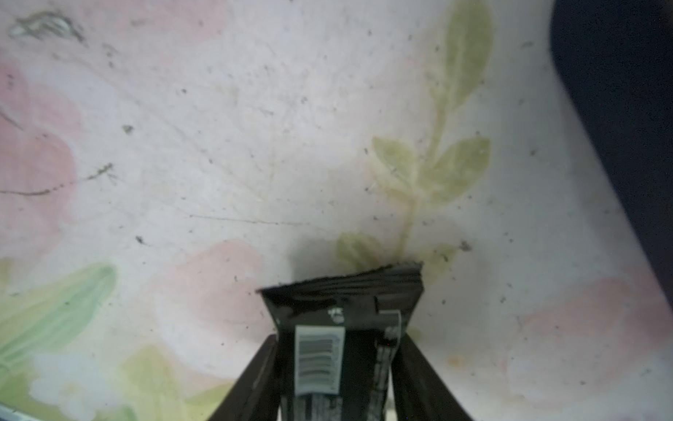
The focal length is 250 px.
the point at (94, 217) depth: 8.4 centimeters.
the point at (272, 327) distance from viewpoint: 9.7 centimeters.
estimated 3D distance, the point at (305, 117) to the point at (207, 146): 3.2 centimeters.
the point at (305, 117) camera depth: 7.2 centimeters.
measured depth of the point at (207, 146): 7.5 centimeters.
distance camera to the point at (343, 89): 6.9 centimeters.
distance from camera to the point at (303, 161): 7.6 centimeters.
